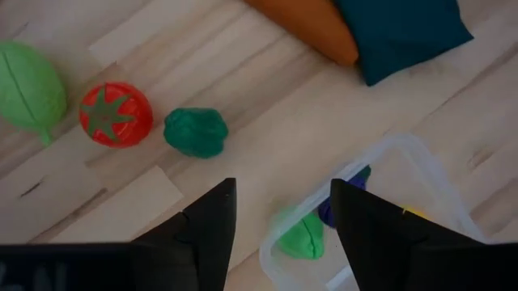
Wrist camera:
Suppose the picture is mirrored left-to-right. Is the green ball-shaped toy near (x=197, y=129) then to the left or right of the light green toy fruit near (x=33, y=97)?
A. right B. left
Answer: B
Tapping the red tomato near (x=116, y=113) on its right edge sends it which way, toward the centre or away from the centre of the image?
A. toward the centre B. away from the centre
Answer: B
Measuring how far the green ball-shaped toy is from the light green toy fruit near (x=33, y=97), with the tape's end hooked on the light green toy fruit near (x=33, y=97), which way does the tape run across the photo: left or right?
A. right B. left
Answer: A
